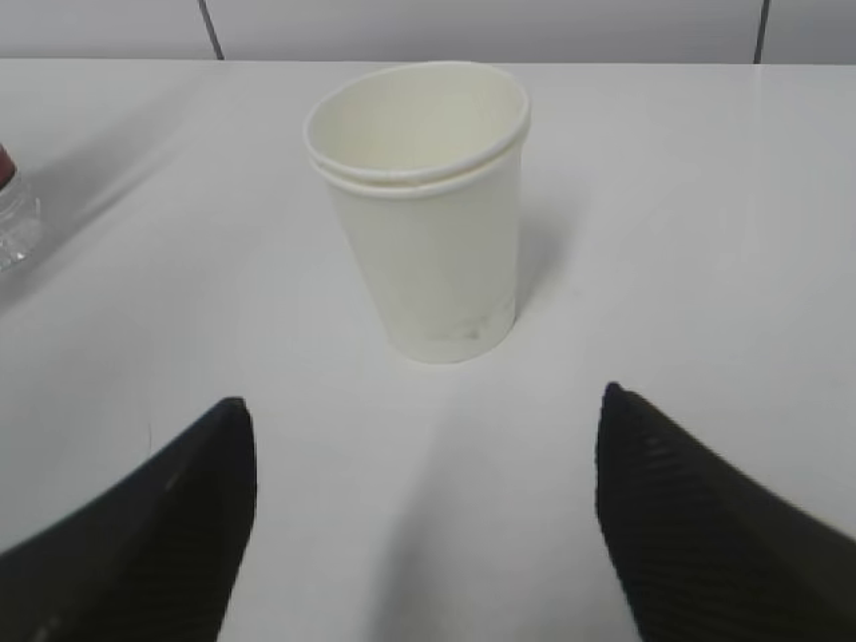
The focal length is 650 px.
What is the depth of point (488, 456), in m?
0.212
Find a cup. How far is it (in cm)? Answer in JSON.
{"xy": [415, 146], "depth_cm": 24.8}
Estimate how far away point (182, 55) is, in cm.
55.2
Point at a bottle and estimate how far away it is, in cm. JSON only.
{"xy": [22, 228], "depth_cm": 33.8}
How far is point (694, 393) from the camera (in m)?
0.218
